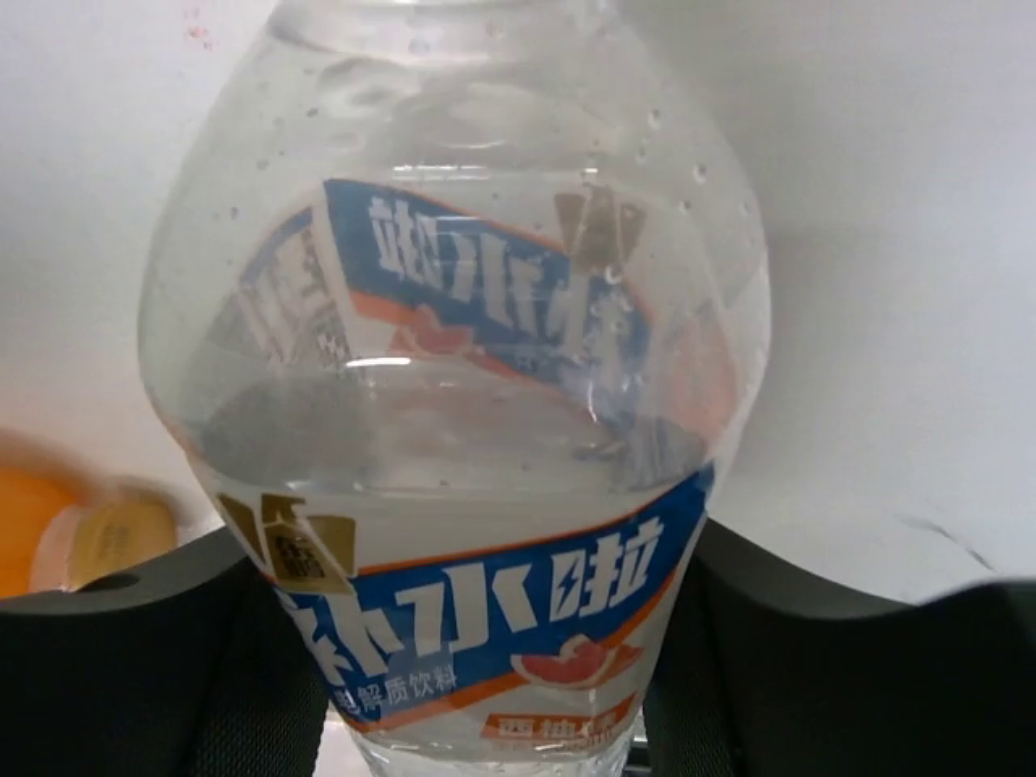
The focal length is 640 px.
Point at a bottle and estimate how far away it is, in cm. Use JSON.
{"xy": [455, 306], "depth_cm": 12.7}
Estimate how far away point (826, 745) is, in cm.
5.6
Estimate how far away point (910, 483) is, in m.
0.153
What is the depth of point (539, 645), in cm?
7.6
